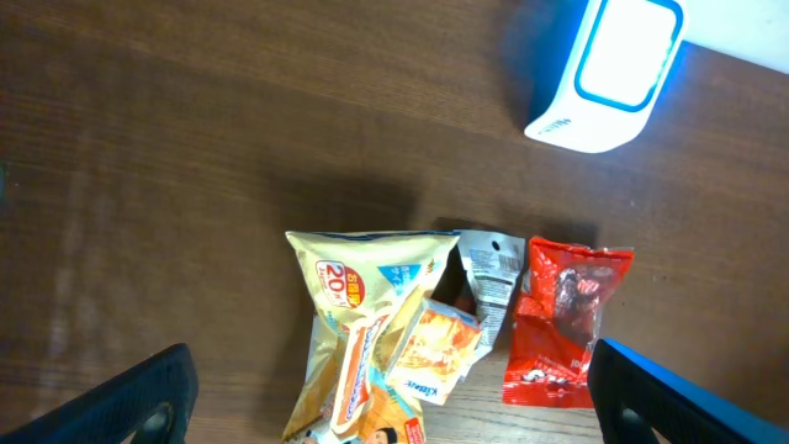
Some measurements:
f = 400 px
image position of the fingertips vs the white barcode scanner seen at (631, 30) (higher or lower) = lower
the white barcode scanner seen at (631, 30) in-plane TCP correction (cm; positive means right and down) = +18.7, -7.1
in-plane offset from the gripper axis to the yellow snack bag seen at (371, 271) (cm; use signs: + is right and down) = -1.6, +8.5
